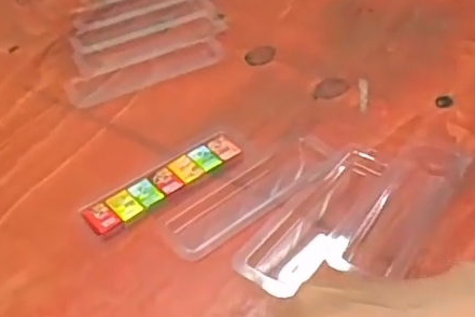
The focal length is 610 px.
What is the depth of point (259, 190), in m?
0.419
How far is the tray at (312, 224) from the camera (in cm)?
40.6
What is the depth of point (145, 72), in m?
0.522
